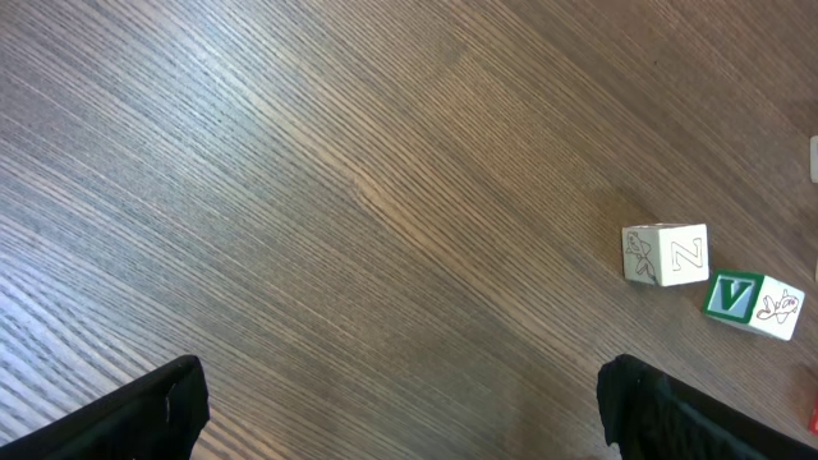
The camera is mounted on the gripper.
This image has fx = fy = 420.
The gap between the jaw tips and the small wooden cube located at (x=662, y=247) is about 6.9 inches.
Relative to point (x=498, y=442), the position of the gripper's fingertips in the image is higher.
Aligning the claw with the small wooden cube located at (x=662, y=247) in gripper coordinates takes 5.1 inches to the right and 1.1 inches down.
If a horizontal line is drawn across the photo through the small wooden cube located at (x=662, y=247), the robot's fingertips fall below it.
